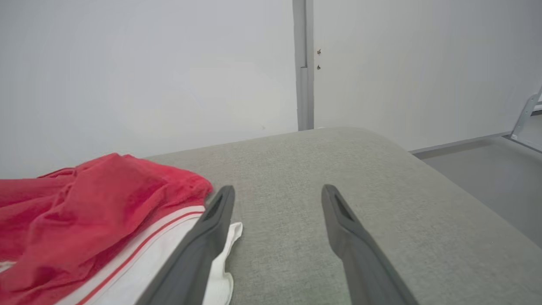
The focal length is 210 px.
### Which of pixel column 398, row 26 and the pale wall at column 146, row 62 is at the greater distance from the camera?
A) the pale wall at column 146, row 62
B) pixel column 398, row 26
B

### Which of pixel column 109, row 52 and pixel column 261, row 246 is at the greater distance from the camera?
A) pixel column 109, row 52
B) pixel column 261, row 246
A

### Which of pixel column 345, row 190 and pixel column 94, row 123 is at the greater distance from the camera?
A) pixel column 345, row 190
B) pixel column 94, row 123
B

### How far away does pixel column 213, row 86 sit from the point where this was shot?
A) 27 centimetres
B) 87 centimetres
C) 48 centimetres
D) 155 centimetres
C

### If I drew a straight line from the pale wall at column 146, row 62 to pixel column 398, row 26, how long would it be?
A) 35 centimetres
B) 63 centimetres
B

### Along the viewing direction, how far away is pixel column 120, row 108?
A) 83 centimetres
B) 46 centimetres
B

